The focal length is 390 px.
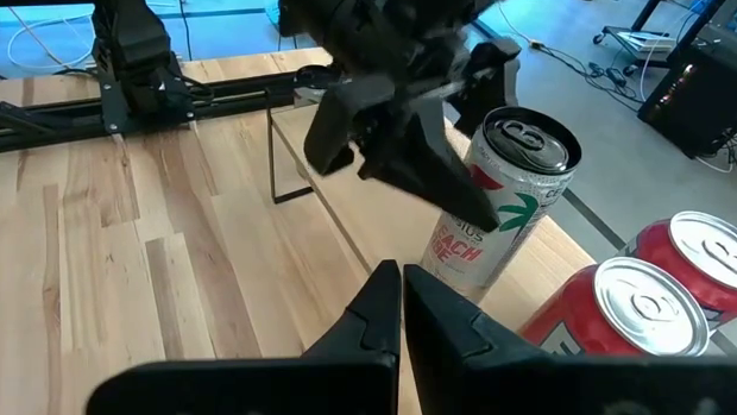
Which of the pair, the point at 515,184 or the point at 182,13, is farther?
the point at 182,13

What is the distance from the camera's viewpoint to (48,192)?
1.654ft

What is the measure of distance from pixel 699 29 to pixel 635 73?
0.478 metres

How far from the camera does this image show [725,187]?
2.118 m

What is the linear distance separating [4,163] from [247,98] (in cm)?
34.6

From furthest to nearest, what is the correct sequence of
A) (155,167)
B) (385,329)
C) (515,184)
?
1. (155,167)
2. (515,184)
3. (385,329)

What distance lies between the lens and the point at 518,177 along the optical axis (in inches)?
7.46

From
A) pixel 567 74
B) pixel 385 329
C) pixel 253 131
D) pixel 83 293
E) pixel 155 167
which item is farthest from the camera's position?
pixel 567 74

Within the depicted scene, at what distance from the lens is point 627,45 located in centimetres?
287.5

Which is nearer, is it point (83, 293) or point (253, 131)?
point (83, 293)

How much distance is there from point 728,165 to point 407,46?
2.915m

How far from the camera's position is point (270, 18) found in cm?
263.6

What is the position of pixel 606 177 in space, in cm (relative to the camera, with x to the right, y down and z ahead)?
(127.8, -15.9, 203.7)

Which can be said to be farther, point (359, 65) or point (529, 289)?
point (529, 289)

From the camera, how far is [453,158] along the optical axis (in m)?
0.200

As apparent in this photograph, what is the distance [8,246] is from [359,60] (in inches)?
18.97

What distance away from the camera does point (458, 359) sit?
6.0 cm

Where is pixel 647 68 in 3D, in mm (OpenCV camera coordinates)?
(2084, -1040, 2833)

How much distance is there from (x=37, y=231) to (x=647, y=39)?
12.315ft

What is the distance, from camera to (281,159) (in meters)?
0.599

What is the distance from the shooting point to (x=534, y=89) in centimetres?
255.0

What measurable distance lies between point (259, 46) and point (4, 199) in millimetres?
2143

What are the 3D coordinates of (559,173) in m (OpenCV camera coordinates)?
(0.094, -0.017, 0.187)
